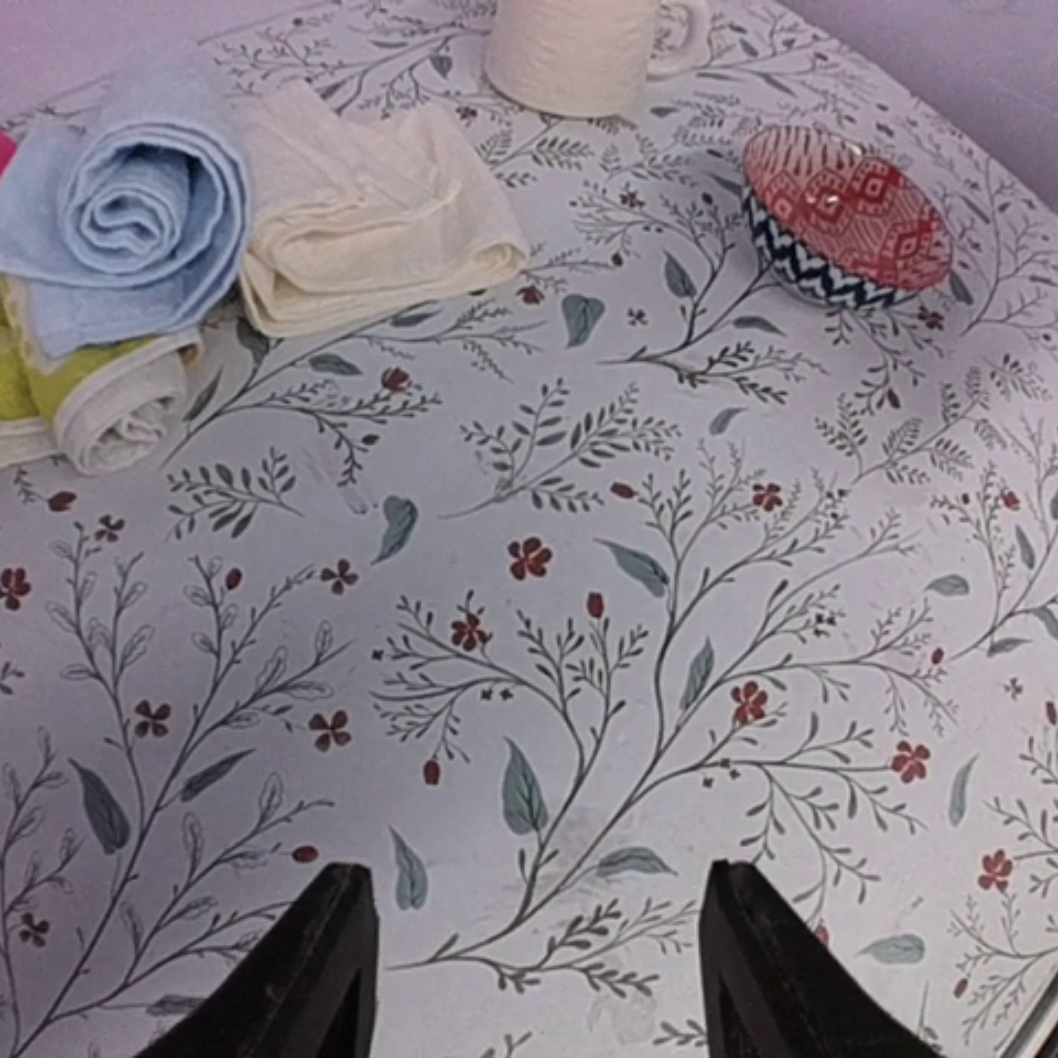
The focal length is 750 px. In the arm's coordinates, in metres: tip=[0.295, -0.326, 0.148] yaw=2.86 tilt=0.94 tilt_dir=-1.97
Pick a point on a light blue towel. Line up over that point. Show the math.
Light blue towel: at (120, 219)
Spot straight below the gripper: (465, 891)
Offset right in the image ≈ -0.136 m
Offset up in the image ≈ 0.194 m
Image right, in the arm's axes = (cos(yaw), sin(yaw)) = (cos(2.86), sin(2.86)) = (-0.961, 0.278)
Image up, in the arm's axes = (-sin(yaw), cos(yaw)) = (-0.278, -0.961)
Move = offset right × image right + offset up × image up = -0.136 × (-0.961, 0.278) + 0.194 × (-0.278, -0.961) = (0.077, -0.224) m
New position = tip + move = (0.295, -0.326) + (0.077, -0.224) = (0.372, -0.550) m
Length of the move = √(0.077² + (-0.224)²) = 0.237 m
Lined up before the move (within 0.02 m)? 0.237 ≥ 0.02, so no
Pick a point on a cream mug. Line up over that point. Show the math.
Cream mug: at (567, 56)
Spot straight below the gripper: (465, 891)
Offset right in the image ≈ 0.031 m
Offset up in the image ≈ 0.403 m
Image right, in the arm's axes = (cos(yaw), sin(yaw)) = (cos(2.86), sin(2.86)) = (-0.961, 0.278)
Image up, in the arm's axes = (-sin(yaw), cos(yaw)) = (-0.278, -0.961)
Move = offset right × image right + offset up × image up = 0.031 × (-0.961, 0.278) + 0.403 × (-0.278, -0.961) = (-0.142, -0.379) m
New position = tip + move = (0.295, -0.326) + (-0.142, -0.379) = (0.153, -0.705) m
Length of the move = √((-0.142)² + (-0.379)²) = 0.405 m
Lined up before the move (within 0.02 m)? 0.405 ≥ 0.02, so no
